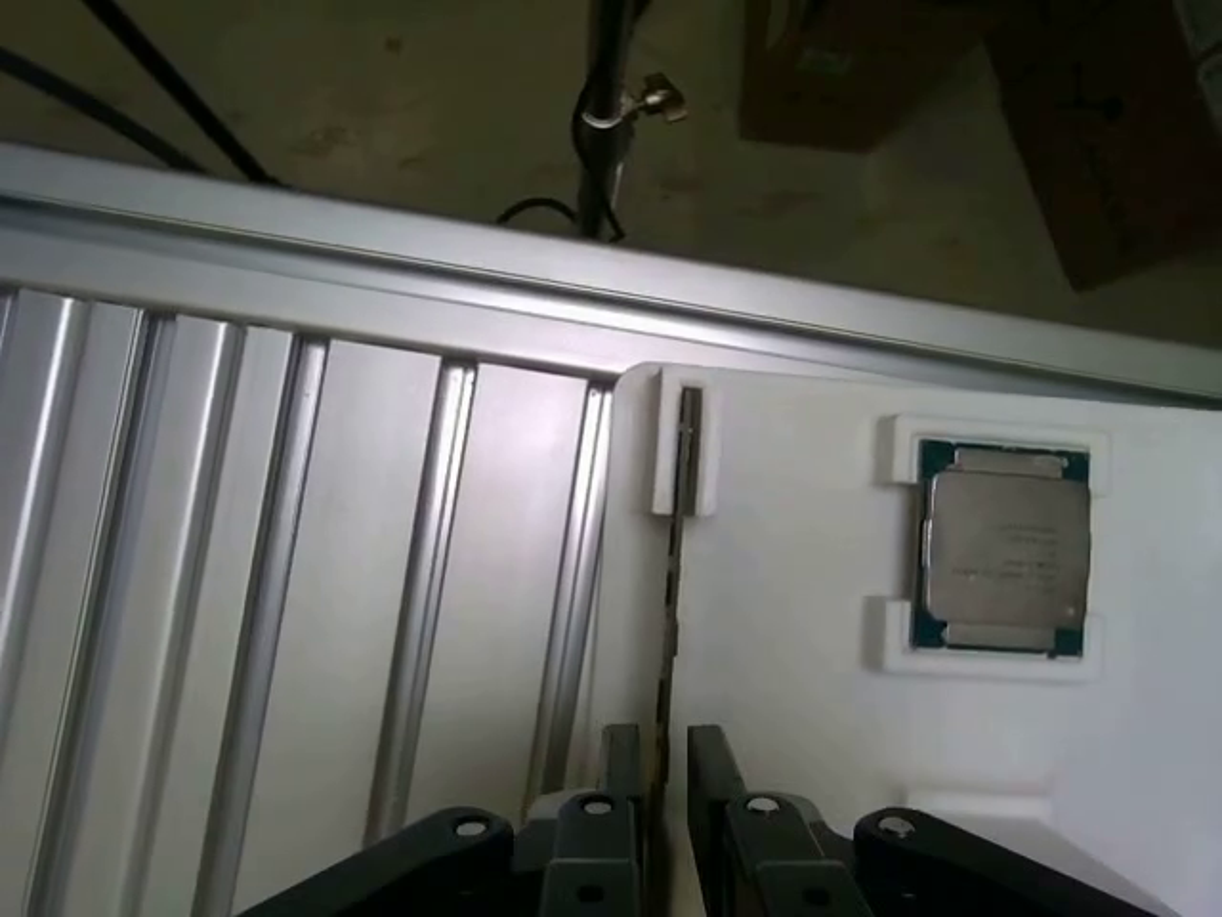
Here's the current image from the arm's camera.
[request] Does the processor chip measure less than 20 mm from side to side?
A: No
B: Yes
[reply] A
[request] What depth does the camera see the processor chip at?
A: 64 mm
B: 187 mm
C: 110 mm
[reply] B
